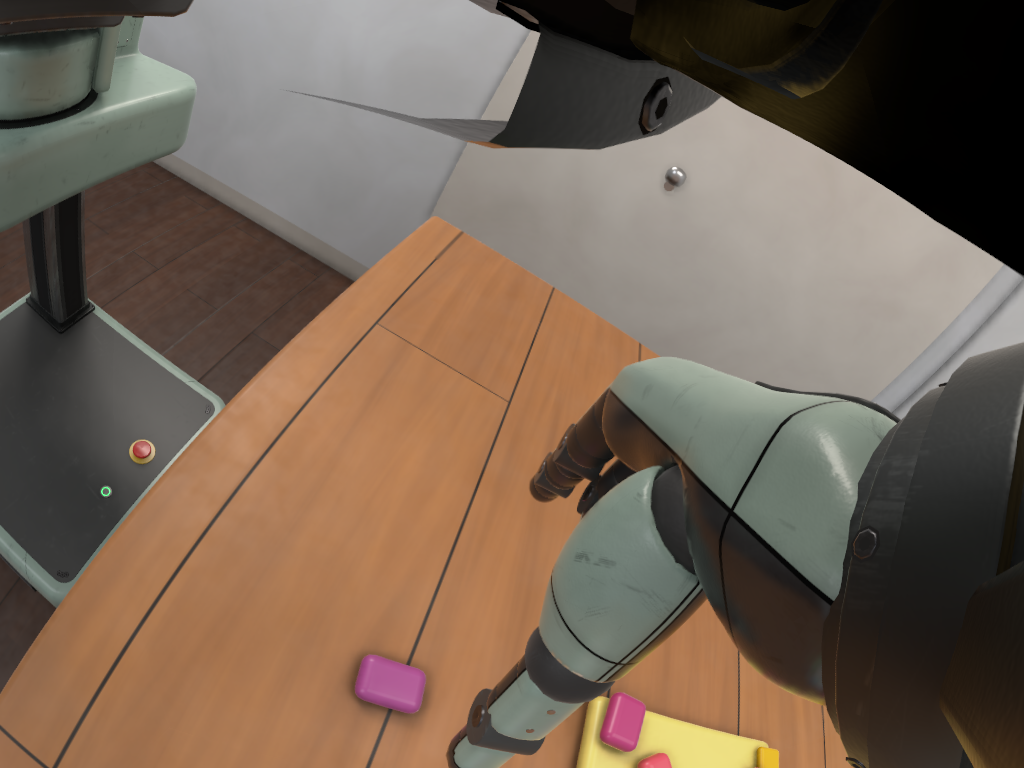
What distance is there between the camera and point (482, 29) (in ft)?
3.621

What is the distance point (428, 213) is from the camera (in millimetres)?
1455

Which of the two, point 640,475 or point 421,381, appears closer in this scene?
point 640,475

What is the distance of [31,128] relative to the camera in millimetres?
269

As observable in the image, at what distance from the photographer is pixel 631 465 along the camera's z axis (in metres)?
0.118

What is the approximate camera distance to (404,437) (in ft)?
1.309

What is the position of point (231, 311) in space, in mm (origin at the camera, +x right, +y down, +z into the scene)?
(-805, -208, 1296)

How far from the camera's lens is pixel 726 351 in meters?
1.465

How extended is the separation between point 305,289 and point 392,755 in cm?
149.9

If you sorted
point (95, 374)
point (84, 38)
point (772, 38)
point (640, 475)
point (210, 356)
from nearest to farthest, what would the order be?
point (772, 38) < point (640, 475) < point (84, 38) < point (95, 374) < point (210, 356)

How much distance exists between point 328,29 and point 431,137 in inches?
18.76

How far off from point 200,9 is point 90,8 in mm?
1817

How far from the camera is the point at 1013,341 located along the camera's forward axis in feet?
3.319

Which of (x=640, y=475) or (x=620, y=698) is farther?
(x=620, y=698)

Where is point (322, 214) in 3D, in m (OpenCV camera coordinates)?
(-0.624, -0.558, 1.530)

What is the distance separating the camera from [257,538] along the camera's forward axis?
283 mm

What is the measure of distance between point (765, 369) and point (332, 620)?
1.510 m

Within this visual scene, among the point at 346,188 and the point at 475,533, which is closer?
the point at 475,533

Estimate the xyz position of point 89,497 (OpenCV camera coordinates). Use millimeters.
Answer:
(-650, 175, 578)

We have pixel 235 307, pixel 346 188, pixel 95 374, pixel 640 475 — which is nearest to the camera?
pixel 640 475

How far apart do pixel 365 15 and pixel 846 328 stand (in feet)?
5.518

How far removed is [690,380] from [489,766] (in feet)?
0.387

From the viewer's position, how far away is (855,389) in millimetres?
1414
